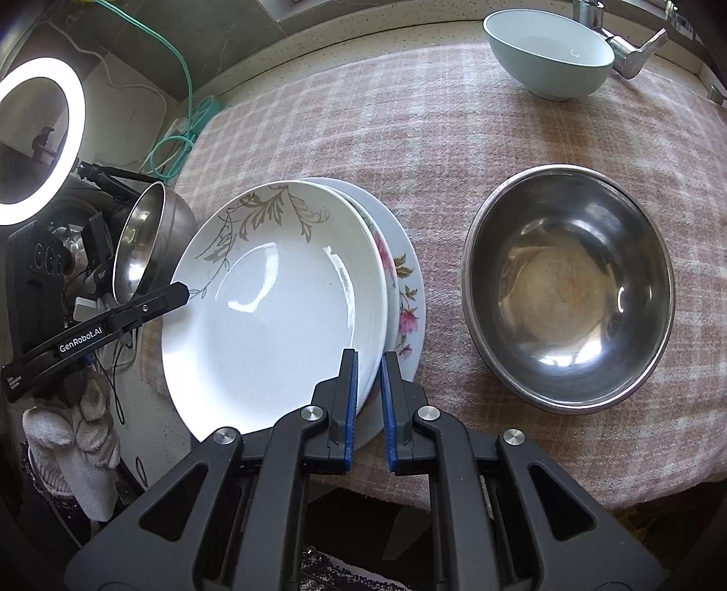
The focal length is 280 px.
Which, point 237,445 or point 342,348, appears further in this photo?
point 342,348

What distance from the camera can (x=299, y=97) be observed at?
0.893ft

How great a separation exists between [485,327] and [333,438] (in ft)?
0.243

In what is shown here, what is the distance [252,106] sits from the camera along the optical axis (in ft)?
1.043

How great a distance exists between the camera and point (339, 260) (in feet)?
0.548

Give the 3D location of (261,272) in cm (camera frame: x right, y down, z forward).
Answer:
(-7.4, -1.1, 19.4)

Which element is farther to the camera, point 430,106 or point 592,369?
point 430,106

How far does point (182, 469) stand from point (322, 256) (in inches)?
5.62

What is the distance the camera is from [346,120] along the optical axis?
0.758 feet

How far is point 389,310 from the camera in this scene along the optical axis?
129mm

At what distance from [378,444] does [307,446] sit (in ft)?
0.373

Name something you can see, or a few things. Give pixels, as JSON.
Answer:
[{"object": "floral plate", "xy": [405, 291]}, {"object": "pale green bowl", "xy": [550, 55]}]

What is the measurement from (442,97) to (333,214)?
0.506 feet

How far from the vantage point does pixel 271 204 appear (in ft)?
0.598

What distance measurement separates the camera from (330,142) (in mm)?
228

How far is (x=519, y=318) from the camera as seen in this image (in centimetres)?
13.4

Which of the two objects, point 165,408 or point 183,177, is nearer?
point 165,408

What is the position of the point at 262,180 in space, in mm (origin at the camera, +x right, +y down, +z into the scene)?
(-102, -106, 253)
